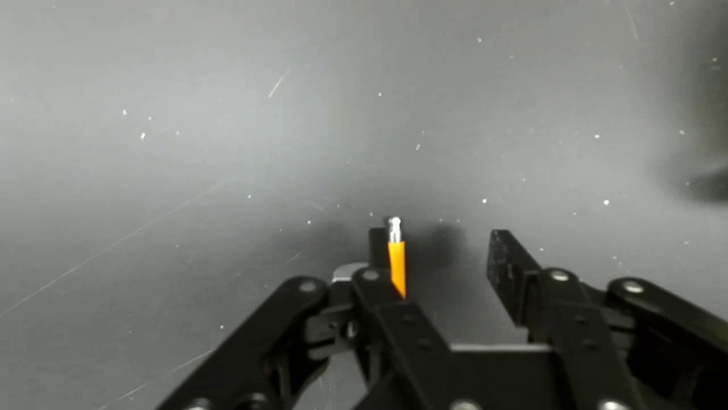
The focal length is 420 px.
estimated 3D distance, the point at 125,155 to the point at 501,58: 0.18 m
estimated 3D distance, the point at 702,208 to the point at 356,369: 0.18 m
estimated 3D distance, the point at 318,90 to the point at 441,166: 0.07 m
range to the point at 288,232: 0.20 m
